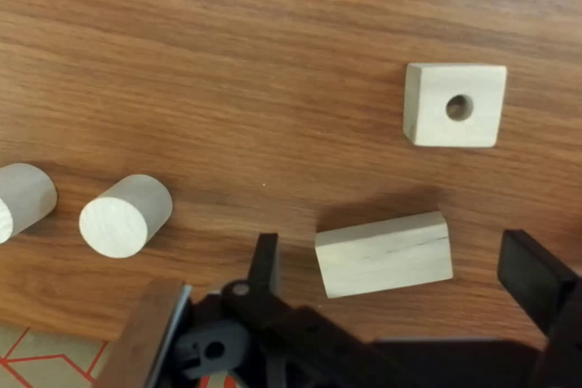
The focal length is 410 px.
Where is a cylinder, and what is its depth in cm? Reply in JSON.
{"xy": [123, 216], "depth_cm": 17.3}
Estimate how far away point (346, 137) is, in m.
0.188
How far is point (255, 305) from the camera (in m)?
0.106
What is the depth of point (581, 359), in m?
0.078
